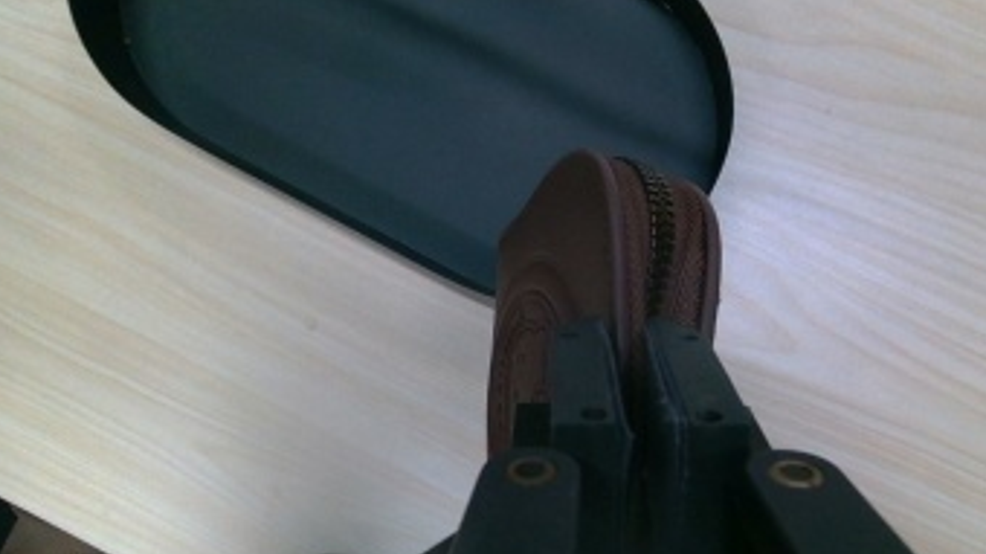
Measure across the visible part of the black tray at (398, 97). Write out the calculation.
Physical size ≈ 25.0 cm
Opposite edges: (184, 139), (729, 139)
Apparent size = 729 − 184 = 545 px
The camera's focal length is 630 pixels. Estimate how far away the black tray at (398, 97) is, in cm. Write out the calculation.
Depth = focal length × physical size / apparent size = 630 × 25.0 / 545 = 28.9 cm
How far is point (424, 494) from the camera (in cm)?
29.7
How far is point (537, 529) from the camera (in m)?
0.063
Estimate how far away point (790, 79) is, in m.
0.273
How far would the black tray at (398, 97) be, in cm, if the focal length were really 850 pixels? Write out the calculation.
Depth = focal length × physical size / apparent size = 850 × 25.0 / 545 = 39.0 cm
